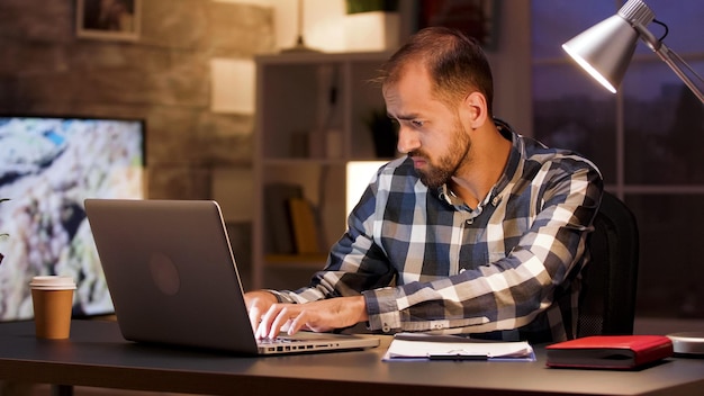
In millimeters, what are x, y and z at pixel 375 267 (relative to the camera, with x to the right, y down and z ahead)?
(47, 141, 2438)

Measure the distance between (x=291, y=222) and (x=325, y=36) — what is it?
31.4 inches

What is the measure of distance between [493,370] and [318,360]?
27cm

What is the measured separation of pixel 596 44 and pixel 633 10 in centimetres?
9

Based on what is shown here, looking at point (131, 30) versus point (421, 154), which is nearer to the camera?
point (421, 154)

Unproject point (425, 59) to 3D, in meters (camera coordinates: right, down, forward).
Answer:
(0.14, -0.27, 2.31)

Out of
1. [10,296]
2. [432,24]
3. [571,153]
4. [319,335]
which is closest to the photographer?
[319,335]

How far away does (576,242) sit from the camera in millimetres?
2121

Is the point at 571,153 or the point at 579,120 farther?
the point at 579,120

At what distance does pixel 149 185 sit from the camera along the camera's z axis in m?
4.53

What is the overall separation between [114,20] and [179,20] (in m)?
0.34

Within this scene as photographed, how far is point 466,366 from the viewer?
5.41 ft

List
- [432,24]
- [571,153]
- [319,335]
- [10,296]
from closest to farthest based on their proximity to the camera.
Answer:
[319,335]
[571,153]
[10,296]
[432,24]

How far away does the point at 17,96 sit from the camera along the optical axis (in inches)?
160

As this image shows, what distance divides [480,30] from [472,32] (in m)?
0.03

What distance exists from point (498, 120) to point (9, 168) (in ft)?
6.22

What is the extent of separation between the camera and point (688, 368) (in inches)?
66.5

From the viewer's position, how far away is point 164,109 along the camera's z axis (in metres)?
4.60

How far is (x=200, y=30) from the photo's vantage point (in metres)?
4.75

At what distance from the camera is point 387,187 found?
2.49m

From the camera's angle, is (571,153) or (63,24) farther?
(63,24)

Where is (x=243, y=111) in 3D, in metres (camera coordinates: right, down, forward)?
(-0.45, -0.35, 4.93)

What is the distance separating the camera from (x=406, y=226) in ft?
7.96
